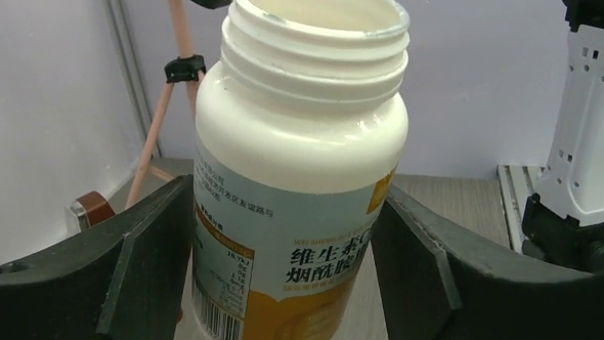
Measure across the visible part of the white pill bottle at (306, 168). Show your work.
True span ~ 4.5 cm
Opposite edges: (196, 166), (393, 171)
Apparent span = sqrt((393 - 196)**2 + (171 - 166)**2) = 197 px
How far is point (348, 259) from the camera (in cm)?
10.7
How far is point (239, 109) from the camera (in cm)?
9.0
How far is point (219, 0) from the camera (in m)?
0.114
